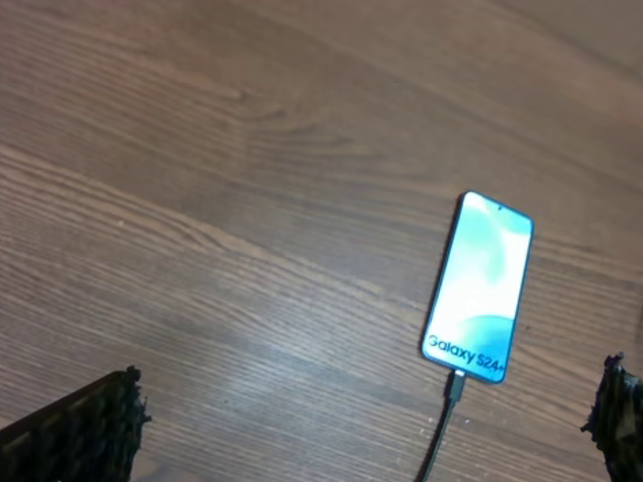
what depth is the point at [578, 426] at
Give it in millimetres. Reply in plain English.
The point at [578, 426] sits 356 millimetres from the camera.
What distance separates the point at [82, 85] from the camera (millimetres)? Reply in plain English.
The depth of the point at [82, 85] is 357 millimetres.
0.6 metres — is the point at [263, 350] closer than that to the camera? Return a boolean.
True
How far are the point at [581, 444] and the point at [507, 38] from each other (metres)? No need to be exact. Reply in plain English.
From the point at [581, 444] to the point at [507, 38] it is 0.42 metres.
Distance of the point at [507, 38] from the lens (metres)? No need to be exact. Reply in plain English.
The point at [507, 38] appears at a camera distance of 0.48 metres.
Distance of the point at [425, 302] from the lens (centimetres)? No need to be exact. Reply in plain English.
From where the picture was taken, the point at [425, 302] is about 36 centimetres away.
